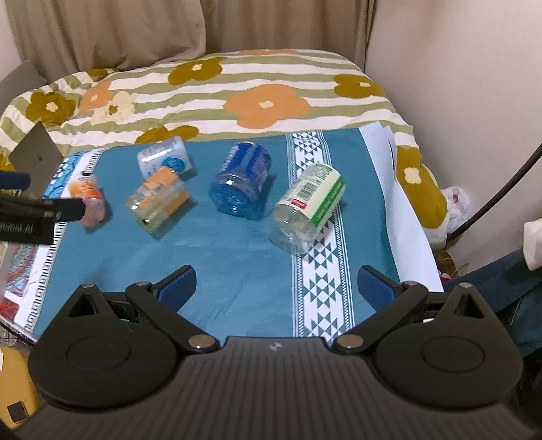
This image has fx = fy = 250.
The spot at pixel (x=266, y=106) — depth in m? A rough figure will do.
0.81

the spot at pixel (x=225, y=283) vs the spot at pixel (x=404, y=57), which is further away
spot at pixel (x=404, y=57)

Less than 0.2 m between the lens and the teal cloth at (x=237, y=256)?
no

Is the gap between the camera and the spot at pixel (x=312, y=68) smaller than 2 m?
yes

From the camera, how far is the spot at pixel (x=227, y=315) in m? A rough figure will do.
0.27

